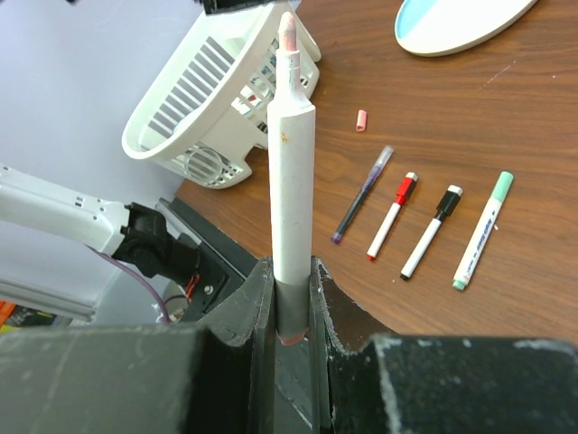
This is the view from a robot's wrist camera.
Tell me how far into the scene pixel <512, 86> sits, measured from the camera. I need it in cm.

approximately 38.7 centimetres

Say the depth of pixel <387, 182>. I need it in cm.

approximately 43.9 centimetres

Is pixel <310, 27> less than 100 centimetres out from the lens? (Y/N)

Y

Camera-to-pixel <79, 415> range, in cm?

approximately 2.9 centimetres

